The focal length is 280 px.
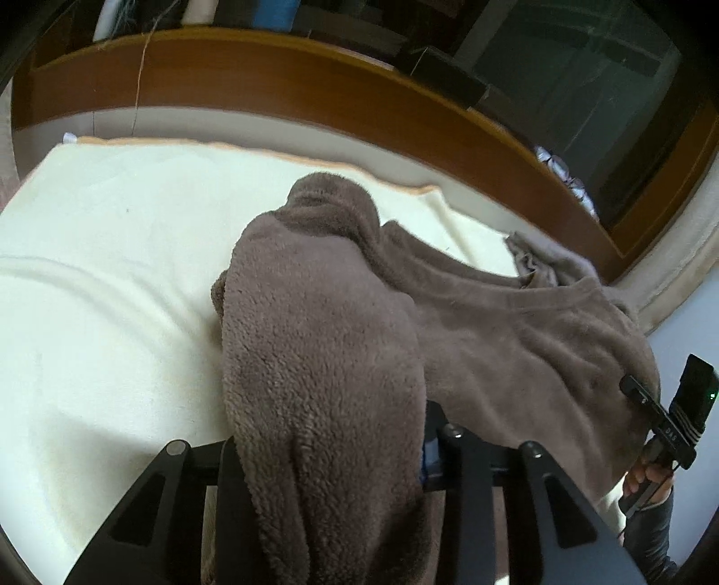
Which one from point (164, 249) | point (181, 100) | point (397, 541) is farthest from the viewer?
point (181, 100)

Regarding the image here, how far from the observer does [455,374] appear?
16.1cm

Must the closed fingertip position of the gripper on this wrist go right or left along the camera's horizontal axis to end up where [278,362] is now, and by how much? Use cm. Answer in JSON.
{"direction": "left", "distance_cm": 2.1}

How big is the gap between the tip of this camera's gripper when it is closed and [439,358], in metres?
0.063

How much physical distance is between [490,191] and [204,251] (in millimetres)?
403

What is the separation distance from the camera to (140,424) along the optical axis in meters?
0.104

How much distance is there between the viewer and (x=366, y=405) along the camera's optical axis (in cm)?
7.2

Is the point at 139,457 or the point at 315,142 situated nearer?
the point at 139,457

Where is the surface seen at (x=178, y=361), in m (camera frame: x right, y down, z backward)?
(-0.101, 0.032, -0.135)

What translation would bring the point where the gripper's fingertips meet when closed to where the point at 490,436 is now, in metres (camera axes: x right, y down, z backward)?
(0.088, 0.049, -0.016)

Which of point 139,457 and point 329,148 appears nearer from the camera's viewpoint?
point 139,457

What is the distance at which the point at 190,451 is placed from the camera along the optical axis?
0.067 m

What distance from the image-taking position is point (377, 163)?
336 millimetres

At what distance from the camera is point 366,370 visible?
79mm

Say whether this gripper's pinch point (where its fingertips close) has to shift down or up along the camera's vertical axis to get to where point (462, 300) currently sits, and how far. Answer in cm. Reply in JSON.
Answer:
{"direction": "up", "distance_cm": 3.8}

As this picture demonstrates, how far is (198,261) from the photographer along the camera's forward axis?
0.179 m

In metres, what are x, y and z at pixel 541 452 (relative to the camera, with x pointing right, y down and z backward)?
(0.056, 0.044, -0.060)

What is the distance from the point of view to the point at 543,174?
33.6 cm

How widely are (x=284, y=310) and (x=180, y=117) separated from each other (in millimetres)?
335

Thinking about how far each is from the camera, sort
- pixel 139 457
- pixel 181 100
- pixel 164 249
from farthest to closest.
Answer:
pixel 181 100 > pixel 164 249 > pixel 139 457

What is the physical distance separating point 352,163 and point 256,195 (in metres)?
0.153

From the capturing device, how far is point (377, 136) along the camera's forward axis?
0.300 meters

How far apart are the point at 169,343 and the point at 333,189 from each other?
0.427 ft

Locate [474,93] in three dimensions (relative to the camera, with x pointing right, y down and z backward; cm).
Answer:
(14.8, -25.8, -24.1)

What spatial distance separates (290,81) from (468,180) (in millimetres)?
281

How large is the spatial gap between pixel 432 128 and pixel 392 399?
34.1 cm
